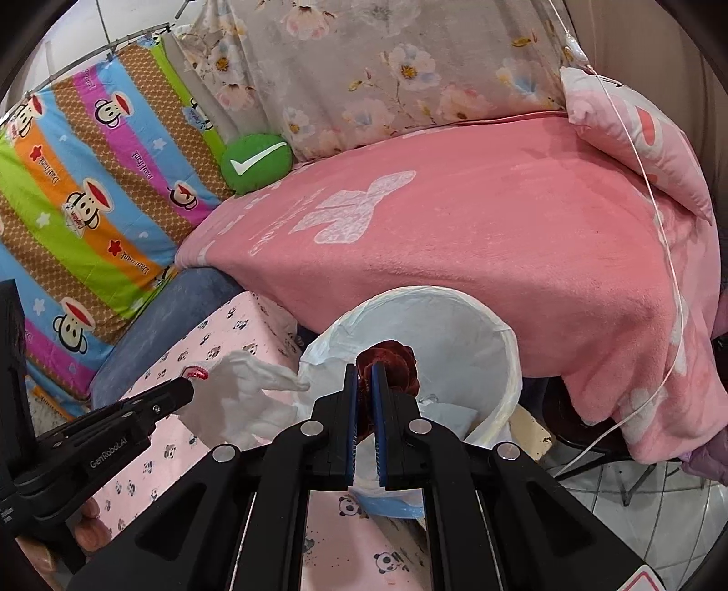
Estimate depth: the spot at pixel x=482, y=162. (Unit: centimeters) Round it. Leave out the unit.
48

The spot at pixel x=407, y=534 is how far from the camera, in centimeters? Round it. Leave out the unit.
29

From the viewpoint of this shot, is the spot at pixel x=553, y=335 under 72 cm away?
yes

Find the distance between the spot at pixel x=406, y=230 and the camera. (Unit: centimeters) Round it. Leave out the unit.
41

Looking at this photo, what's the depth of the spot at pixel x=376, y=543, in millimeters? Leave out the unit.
176

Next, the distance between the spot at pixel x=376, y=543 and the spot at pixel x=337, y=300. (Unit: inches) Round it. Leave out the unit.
15

